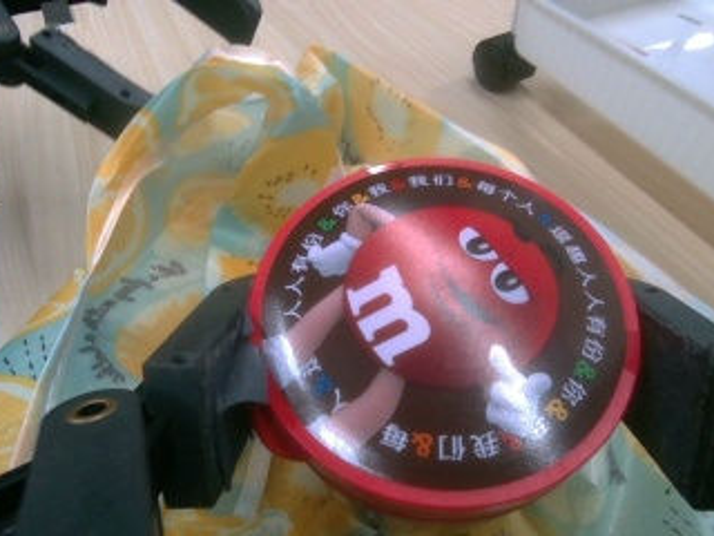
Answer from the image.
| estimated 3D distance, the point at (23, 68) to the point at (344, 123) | 12 centimeters |
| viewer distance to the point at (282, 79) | 15 centimeters |
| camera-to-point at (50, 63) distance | 17 centimeters |
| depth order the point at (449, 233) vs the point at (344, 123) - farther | The point at (344, 123) |
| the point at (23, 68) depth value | 17 centimeters |
